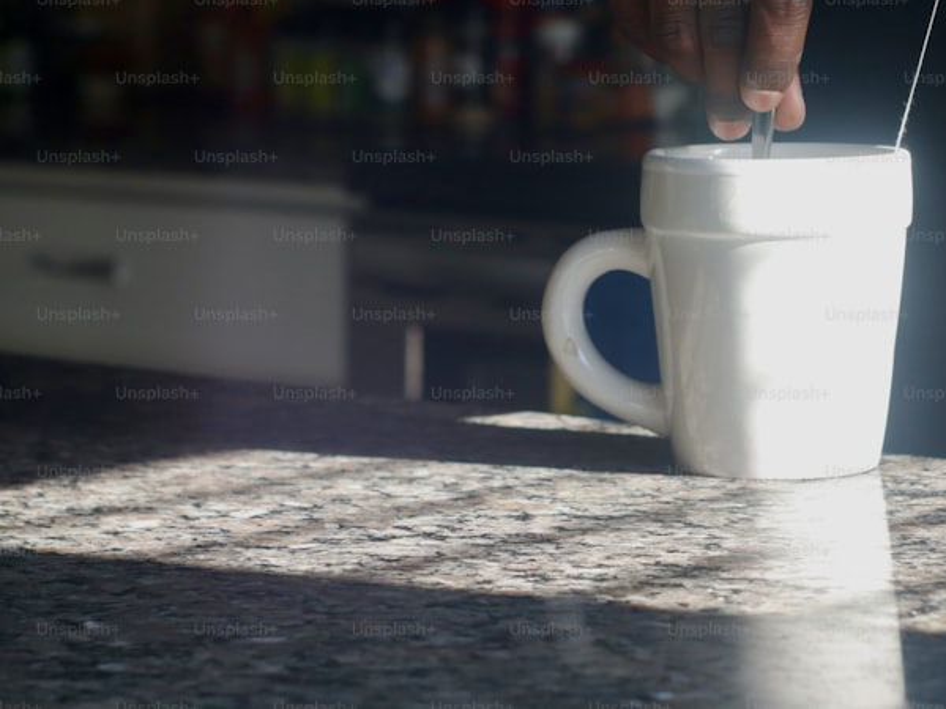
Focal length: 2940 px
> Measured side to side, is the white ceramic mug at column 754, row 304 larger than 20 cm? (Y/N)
N
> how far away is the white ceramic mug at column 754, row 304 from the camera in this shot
Roughly 98.3 cm.
